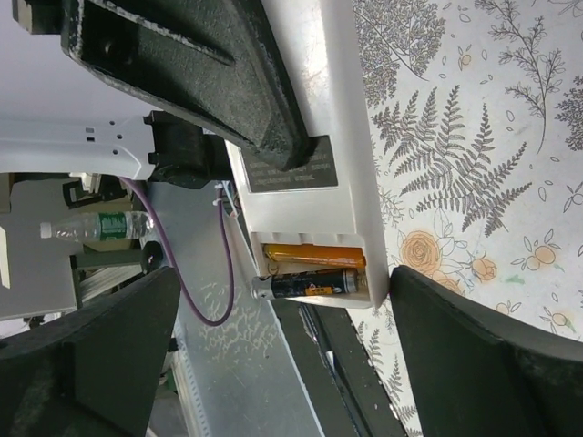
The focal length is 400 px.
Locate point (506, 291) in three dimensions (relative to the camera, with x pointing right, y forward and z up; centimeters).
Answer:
(15.6, 28.7, -5.3)

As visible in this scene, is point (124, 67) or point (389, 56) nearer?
point (124, 67)

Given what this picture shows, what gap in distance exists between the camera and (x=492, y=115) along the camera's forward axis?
29.1 centimetres

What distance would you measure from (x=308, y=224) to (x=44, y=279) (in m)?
2.519

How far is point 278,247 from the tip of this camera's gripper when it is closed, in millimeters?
12

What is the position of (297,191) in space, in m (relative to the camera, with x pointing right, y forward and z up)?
(0.002, 0.139, 0.009)

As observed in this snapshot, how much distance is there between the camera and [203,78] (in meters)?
0.127

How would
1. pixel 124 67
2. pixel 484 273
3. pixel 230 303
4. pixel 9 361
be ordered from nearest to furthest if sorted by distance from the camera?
1. pixel 9 361
2. pixel 124 67
3. pixel 484 273
4. pixel 230 303

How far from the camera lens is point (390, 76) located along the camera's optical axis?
0.363m

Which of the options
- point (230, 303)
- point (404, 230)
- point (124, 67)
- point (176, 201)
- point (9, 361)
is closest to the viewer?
point (9, 361)

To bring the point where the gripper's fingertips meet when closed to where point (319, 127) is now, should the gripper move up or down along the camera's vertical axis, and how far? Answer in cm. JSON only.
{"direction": "up", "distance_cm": 4.8}

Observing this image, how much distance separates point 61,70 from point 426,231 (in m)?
0.657

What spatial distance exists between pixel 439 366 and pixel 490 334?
0.024m

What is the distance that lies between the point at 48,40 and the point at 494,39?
64.4 cm

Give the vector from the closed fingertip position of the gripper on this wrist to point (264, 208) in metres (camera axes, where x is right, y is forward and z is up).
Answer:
(-0.007, 0.000, 0.024)

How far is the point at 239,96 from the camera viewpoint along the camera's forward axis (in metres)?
0.124

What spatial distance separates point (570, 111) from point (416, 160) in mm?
117

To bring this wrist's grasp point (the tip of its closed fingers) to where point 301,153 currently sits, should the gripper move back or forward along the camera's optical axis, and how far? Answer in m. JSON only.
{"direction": "back", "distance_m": 0.022}

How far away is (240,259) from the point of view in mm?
592

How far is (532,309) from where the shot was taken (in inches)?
10.76

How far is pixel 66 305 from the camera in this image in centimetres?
223.5

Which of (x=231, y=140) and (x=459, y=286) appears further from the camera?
(x=459, y=286)

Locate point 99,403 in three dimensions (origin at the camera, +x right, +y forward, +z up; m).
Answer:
(-0.042, 0.084, -0.041)

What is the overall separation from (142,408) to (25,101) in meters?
0.755

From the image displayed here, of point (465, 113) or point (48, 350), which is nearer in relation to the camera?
point (48, 350)

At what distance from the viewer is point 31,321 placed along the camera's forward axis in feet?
8.847

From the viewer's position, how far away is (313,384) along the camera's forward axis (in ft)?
1.519
